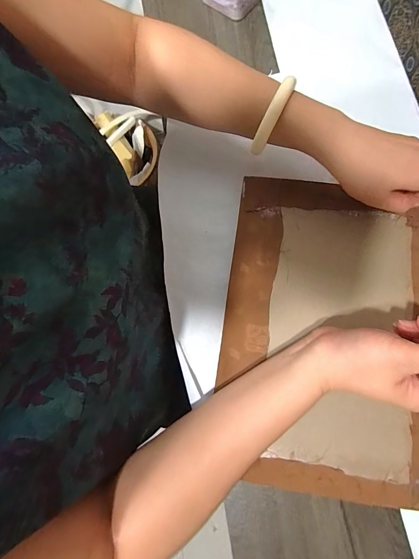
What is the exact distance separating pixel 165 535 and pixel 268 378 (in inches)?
5.24

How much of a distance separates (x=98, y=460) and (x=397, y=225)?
0.35 m

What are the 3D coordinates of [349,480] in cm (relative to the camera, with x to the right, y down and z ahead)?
(13.3, 18.2, 29.6)

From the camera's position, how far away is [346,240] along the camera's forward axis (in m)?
0.33

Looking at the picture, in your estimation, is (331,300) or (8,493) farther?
(331,300)

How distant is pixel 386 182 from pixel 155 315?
25.3cm

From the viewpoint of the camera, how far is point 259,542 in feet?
1.07

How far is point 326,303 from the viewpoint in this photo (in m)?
0.32

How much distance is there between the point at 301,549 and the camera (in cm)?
31.5

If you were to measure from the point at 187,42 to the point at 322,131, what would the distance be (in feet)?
0.50

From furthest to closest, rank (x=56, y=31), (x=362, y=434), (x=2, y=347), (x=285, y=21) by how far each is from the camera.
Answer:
(x=285, y=21) > (x=362, y=434) > (x=56, y=31) > (x=2, y=347)

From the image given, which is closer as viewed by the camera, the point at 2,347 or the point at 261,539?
the point at 2,347

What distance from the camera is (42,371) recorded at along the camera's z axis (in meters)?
0.20

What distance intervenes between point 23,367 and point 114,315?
0.07 metres

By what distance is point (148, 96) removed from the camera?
0.31 metres

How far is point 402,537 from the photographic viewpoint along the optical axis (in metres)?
0.31

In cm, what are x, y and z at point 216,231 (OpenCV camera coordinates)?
(1.2, -6.1, 36.7)

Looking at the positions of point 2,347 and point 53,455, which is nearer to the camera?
point 2,347

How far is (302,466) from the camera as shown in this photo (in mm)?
306

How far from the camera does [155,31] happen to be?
0.28 metres

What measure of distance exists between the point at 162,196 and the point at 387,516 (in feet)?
1.33

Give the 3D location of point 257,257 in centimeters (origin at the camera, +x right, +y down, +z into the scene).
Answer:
(5.6, -2.8, 33.9)

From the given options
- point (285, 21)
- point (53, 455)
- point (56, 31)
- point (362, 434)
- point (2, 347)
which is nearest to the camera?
point (2, 347)
